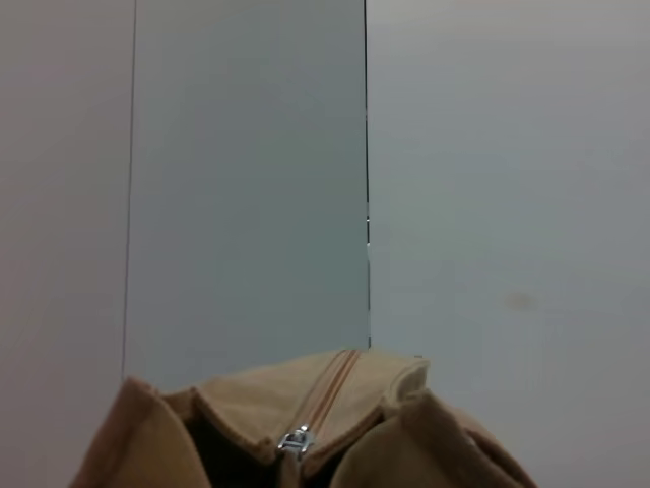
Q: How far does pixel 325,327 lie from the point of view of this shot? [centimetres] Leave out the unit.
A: 84.4
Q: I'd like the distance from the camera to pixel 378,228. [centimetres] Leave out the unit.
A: 87.9
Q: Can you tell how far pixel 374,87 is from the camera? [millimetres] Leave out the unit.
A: 907
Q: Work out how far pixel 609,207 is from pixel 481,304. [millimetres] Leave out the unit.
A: 208
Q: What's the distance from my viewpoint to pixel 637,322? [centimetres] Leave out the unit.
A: 79.5
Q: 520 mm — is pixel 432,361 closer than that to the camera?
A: no
